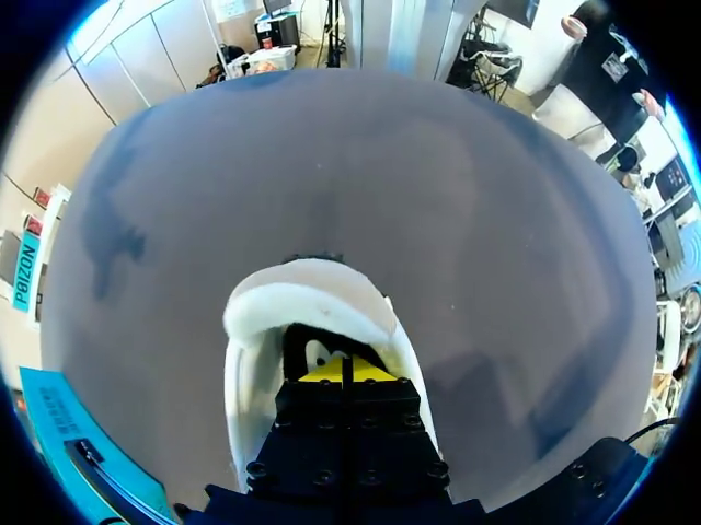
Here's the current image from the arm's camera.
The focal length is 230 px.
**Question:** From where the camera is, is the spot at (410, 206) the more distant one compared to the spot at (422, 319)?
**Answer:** yes

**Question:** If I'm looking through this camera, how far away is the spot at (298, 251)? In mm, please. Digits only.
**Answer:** 186

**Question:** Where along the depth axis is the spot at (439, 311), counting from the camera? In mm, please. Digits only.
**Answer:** 170

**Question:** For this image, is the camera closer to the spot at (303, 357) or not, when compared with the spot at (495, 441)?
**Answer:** yes

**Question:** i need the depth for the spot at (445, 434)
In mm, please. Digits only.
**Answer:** 140

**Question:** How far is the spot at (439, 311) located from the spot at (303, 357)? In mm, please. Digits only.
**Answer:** 116

